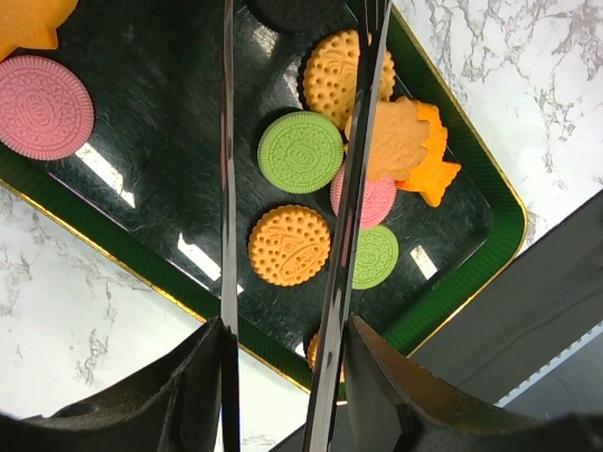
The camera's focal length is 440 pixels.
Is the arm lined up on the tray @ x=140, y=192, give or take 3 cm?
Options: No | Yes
No
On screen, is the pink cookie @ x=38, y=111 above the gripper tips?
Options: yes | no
yes
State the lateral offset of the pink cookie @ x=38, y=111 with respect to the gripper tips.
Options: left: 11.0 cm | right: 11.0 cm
left: 11.0 cm
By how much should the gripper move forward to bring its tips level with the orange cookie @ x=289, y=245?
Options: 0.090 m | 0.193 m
0.090 m
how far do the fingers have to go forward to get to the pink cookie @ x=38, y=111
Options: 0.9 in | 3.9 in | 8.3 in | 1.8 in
3.9 in
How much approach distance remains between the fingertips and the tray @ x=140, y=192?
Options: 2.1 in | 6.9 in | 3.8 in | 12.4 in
3.8 in
